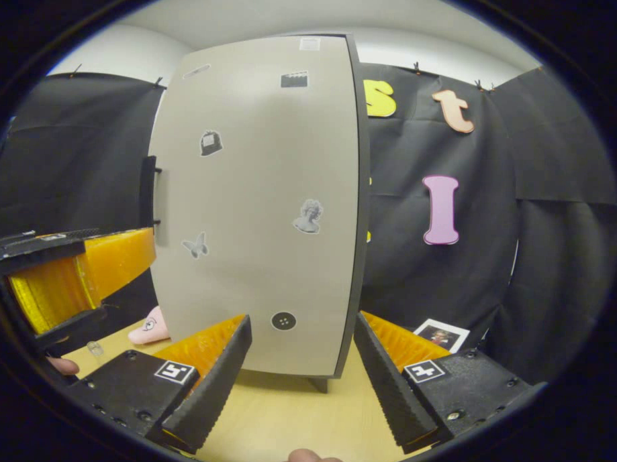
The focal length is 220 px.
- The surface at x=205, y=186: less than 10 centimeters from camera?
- No.
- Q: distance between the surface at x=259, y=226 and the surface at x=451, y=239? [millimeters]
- 700 millimeters.
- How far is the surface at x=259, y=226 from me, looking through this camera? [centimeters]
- 25.0 centimeters.
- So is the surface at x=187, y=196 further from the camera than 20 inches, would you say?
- No.
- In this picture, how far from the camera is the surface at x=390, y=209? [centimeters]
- 70.4 centimeters.
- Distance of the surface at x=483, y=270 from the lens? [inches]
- 25.1 inches.
